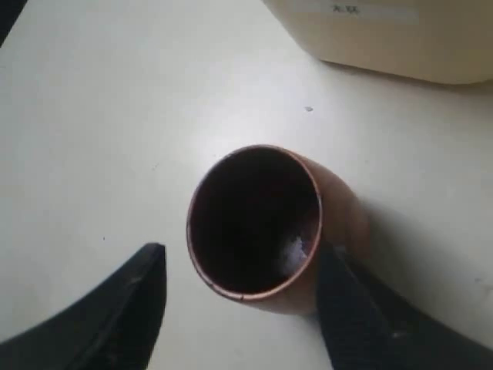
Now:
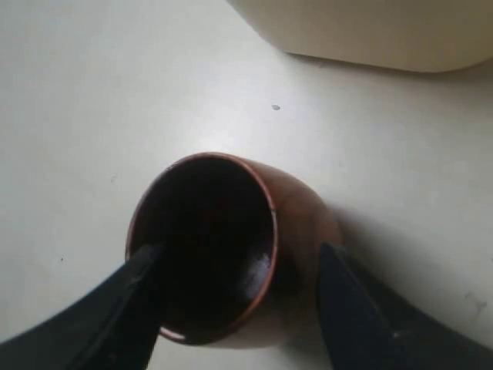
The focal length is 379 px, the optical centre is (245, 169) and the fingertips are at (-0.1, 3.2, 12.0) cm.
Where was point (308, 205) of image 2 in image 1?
[343, 194]
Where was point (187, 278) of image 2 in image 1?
[232, 253]
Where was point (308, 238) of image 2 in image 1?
[343, 223]
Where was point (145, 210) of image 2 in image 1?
[202, 194]
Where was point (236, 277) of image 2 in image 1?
[272, 255]
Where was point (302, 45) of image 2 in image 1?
[337, 55]
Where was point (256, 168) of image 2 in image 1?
[303, 160]
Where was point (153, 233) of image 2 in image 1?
[208, 214]
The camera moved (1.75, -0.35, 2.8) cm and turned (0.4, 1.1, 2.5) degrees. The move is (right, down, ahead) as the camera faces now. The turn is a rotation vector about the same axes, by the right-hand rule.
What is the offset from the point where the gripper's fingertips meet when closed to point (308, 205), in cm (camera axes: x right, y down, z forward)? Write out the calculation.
Match in image 1: (343, 194)
Lens distortion: small
Corrected for the turn = (343, 194) rotated by (-0.4, -1.1, -2.5) degrees = (336, 192)
Parallax in x = 336 - 308 = 28 px
Pixels from centre = 336 - 245 = 91 px
Depth = (focal length * move right - pixels from centre * move ahead) / parallax = (379 * 1.75 - 91 * 2.8) / 28 = (663.25 - 254.8) / 28 = 408.45 / 28 = 14.6 cm
Right of the camera = (x - centre x) * depth / focal length = (308 - 245) * 14.6 / 379 = 2.4 cm
Down from the camera = (y - centre y) * depth / focal length = (205 - 169) * 14.6 / 379 = 1.4 cm
Offset = (right, down, depth) - fingertips = (2.4, 1.4, 14.6) - (-0.1, 3.2, 12.0) = (2.5, -1.8, 2.6) cm
Between the fingers? no
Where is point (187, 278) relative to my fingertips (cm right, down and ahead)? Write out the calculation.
Match in image 1: (232, 253)
Lens distortion: small
Corrected for the turn = (232, 253) rotated by (-0.4, -1.1, -2.5) degrees = (228, 256)
Parallax in x = 228 - 187 = 41 px
Pixels from centre = 228 - 245 = -17 px
Depth = (focal length * move right - pixels from centre * move ahead) / parallax = (379 * 1.75 - (-17) * 2.8) / 41 = (663.25 - (-47.6)) / 41 = 710.85 / 41 = 17.3 cm
Right of the camera = (x - centre x) * depth / focal length = (187 - 245) * 17.3 / 379 = -2.6 cm
Down from the camera = (y - centre y) * depth / focal length = (278 - 169) * 17.3 / 379 = 5.0 cm
Offset = (right, down, depth) - fingertips = (-2.6, 5.0, 17.3) - (-0.1, 3.2, 12.0) = (-2.5, 1.8, 5.3) cm
Between the fingers? no
